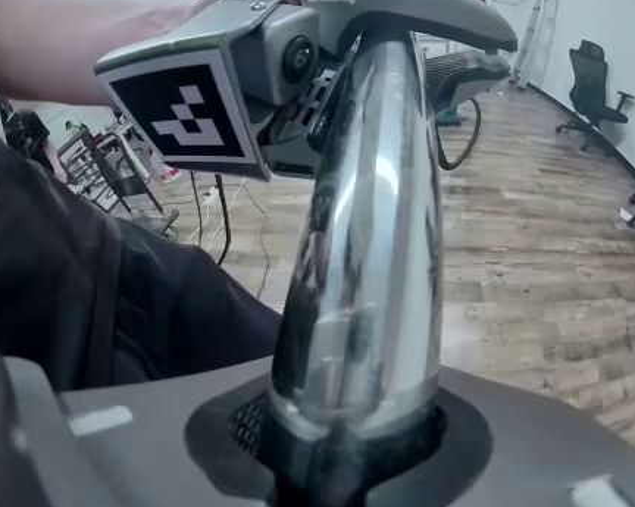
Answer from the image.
- Pixel (149, 221): more than 700 millimeters from the lens or not? True or false?
- true
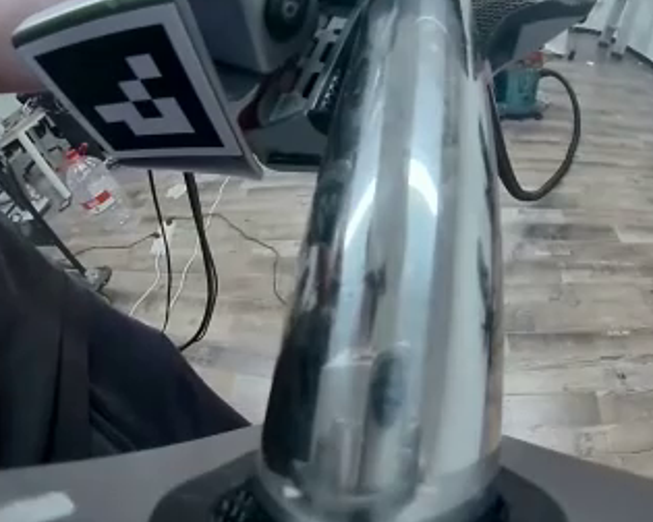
- Pixel (540, 63): more than 2300 millimeters from the lens or not? True or false?
- false
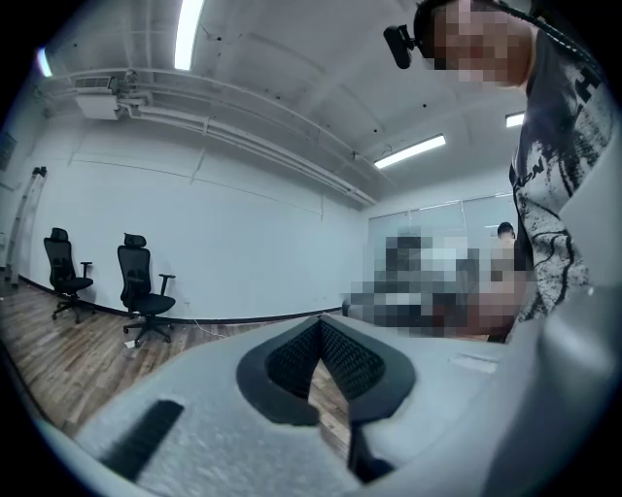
- Pixel (368, 157): more than 6000 millimeters from the lens or not? True or false?
- false
